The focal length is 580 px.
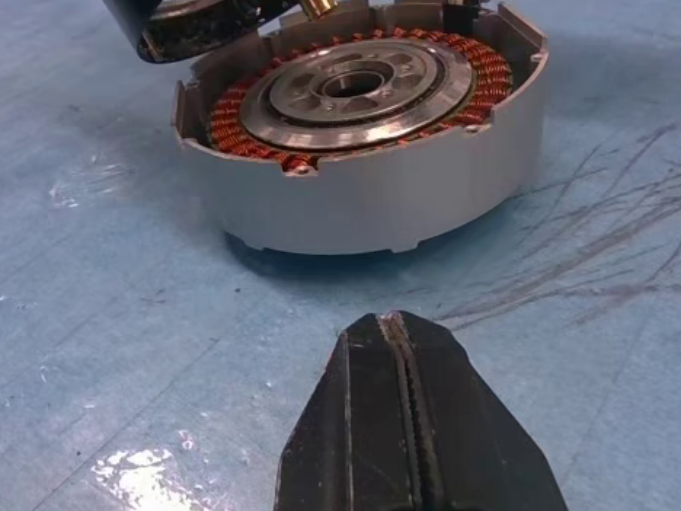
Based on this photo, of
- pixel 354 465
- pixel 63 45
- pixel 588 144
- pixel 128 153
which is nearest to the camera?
pixel 354 465

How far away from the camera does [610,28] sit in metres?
0.246

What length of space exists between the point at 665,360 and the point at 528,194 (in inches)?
2.56

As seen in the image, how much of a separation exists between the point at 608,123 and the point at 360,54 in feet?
0.287

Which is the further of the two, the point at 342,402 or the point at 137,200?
the point at 137,200

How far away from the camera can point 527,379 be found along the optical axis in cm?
13.1

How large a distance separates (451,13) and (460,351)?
152 millimetres

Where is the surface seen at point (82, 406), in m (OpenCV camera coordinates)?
(-0.065, 0.038, 0.141)

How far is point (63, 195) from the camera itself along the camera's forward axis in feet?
0.699

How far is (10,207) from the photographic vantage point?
0.700ft

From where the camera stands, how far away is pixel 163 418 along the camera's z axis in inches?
5.32

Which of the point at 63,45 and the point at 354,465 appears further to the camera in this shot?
the point at 63,45

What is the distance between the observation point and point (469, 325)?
0.470ft

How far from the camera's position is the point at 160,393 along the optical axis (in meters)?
0.141

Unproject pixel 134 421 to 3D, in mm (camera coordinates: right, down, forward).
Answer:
(-50, 40, 136)

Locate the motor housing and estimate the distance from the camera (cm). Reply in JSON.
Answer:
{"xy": [363, 159], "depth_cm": 13.2}

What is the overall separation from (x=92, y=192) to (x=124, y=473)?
12.1 centimetres

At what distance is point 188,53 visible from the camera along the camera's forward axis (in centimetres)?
18.0
